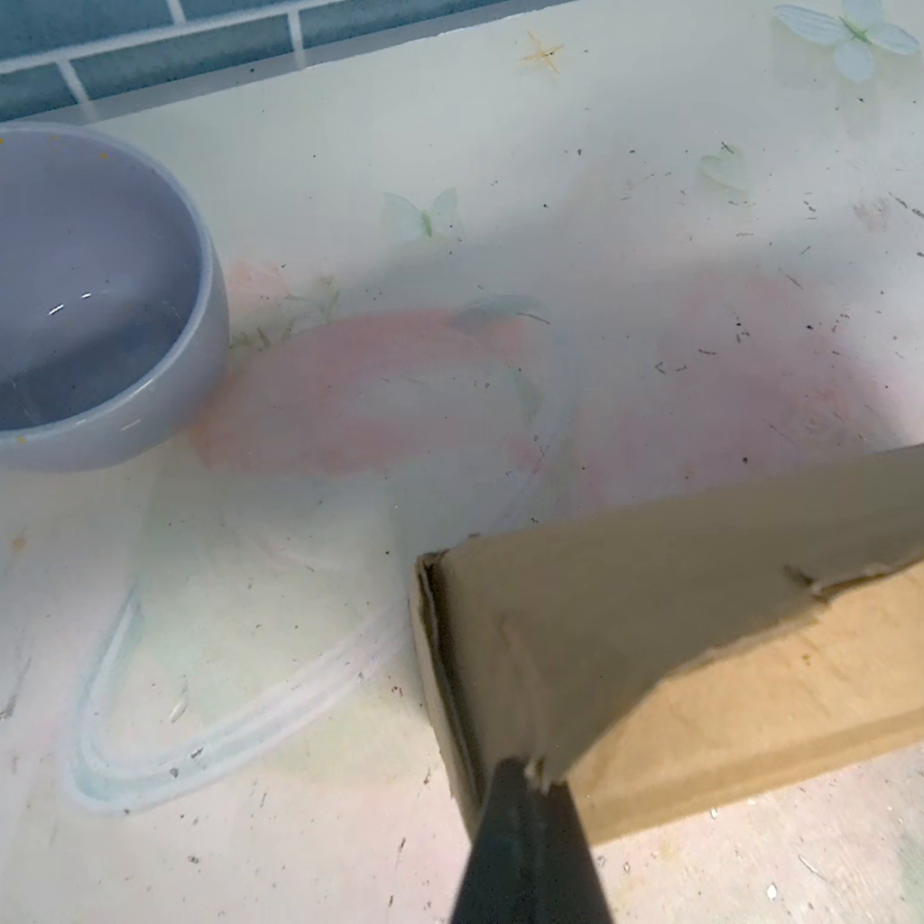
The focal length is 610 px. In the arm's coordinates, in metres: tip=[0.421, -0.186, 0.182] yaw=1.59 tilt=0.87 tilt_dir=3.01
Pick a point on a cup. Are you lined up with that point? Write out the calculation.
Cup: pixel (13, 294)
Where the gripper would land, going straight down: (439, 734)
Gap right in the picture: about -0.190 m
Gap up in the picture: about 0.164 m
Picture right, in the arm's axes = (cos(yaw), sin(yaw)) = (cos(1.59), sin(1.59)) = (-0.019, 1.000)
Picture up, in the arm's axes = (-sin(yaw), cos(yaw)) = (-1.000, -0.019)
Move = gap right * picture right + gap up * picture up = -0.190 * (-0.019, 1.000) + 0.164 * (-1.000, -0.019) = (-0.160, -0.193) m
Target = tip + move = (0.421, -0.186) + (-0.160, -0.193) = (0.261, -0.379) m
Length of the move = sqrt((-0.160)^2 + (-0.193)^2) = 0.251 m
Lined up (within 0.02 m)? 0.251 >= 0.02, so no
